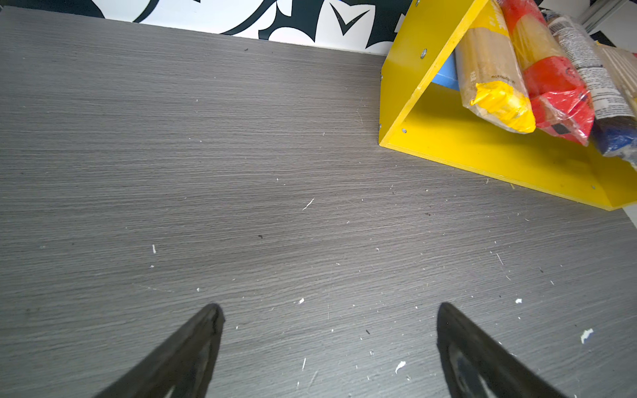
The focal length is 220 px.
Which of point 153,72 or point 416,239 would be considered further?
point 153,72

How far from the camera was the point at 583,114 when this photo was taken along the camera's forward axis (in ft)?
0.777

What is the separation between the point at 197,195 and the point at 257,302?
14.8 centimetres

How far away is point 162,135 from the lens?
12.23 inches

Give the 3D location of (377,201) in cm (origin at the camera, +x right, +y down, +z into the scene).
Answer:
(7.8, 1.7, 34.3)

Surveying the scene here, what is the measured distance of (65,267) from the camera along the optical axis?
0.228 metres

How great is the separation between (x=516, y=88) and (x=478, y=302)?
0.259m

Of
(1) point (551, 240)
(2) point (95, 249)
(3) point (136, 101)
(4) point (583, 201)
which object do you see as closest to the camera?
(2) point (95, 249)

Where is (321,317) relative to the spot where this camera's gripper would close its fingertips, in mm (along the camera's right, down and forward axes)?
(-5, 89, 166)

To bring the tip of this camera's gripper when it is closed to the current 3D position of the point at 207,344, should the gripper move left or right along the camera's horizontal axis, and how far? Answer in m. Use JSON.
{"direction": "left", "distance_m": 0.046}

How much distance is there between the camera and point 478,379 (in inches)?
2.74

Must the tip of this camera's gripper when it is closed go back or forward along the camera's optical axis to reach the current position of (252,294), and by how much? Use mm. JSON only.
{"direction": "forward", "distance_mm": 161}

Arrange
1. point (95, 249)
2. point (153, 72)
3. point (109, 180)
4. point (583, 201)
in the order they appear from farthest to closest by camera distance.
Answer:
point (583, 201)
point (153, 72)
point (109, 180)
point (95, 249)

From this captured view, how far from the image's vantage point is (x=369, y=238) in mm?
314

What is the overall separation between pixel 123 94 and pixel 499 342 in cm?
61.6

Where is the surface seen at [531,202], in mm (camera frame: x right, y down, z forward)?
(385, 23, 418)

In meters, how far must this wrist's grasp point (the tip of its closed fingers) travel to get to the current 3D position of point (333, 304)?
0.192

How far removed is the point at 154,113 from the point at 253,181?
0.175m

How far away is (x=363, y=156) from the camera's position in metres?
0.374

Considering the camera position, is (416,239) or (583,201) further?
(583,201)

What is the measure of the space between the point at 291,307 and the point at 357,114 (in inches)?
12.49

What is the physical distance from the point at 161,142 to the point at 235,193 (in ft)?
0.408

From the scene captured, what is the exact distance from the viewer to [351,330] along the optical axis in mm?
261

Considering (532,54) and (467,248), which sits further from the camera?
(467,248)

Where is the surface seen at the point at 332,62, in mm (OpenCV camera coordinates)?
(11, -245, 458)

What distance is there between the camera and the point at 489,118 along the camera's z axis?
24.4 centimetres

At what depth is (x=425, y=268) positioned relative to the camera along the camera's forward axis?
314 millimetres
